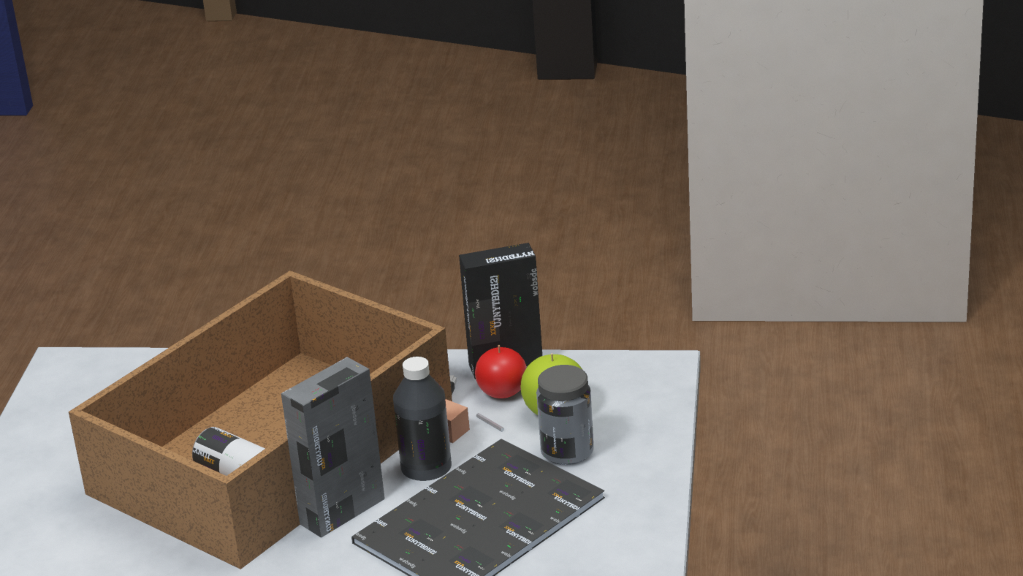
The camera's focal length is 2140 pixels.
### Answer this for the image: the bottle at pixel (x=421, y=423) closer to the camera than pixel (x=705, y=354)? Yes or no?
yes

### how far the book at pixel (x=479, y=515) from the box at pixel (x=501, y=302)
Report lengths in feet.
~1.1 ft

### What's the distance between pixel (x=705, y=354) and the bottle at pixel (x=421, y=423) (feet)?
~5.7 ft

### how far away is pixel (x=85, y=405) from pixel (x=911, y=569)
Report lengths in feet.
~5.3 ft

